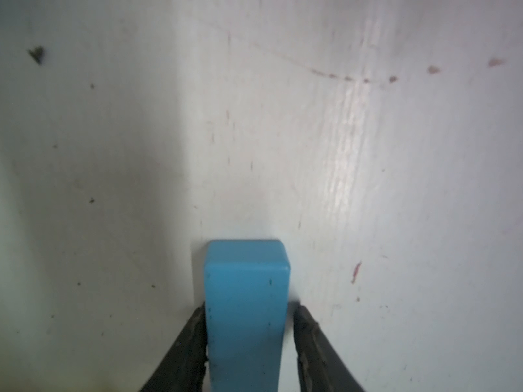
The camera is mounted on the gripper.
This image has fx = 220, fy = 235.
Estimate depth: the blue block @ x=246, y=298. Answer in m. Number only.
0.076
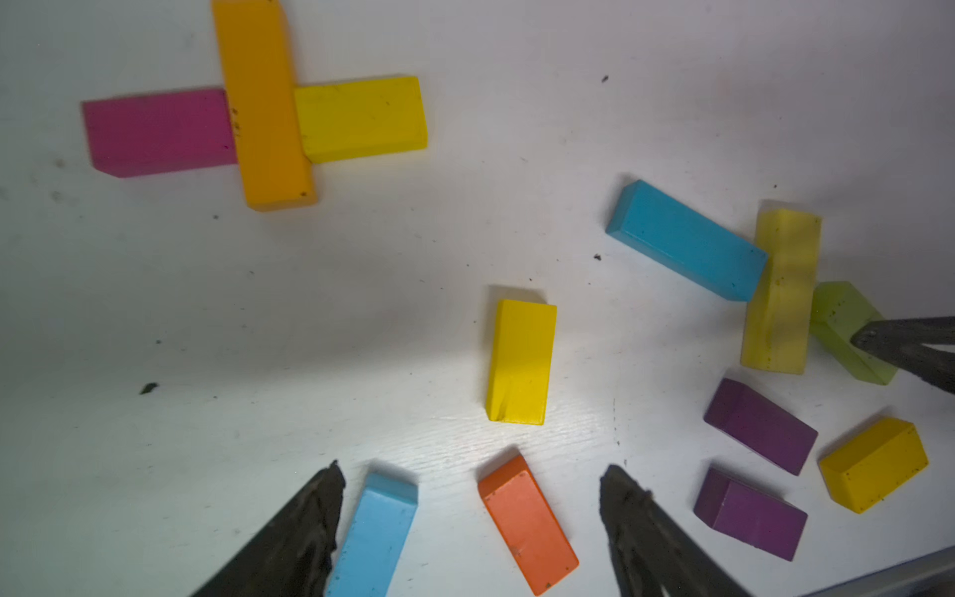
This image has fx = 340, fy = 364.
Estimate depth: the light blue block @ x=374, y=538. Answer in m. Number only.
0.168
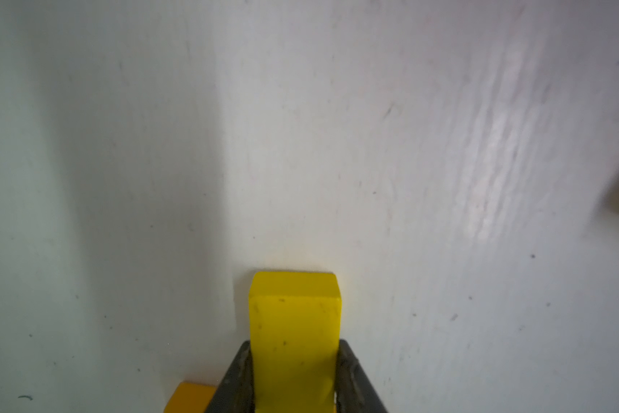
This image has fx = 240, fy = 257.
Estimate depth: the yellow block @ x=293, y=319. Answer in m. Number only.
0.079
